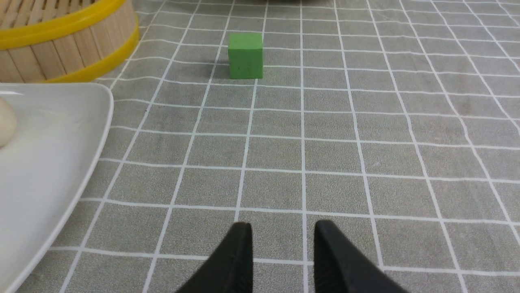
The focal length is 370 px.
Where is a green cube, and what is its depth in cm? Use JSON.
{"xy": [244, 46], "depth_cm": 36.7}
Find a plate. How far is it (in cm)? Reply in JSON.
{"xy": [49, 156], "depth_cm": 29.6}
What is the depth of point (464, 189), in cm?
27.7
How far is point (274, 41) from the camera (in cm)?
44.3
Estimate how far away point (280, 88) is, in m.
0.372
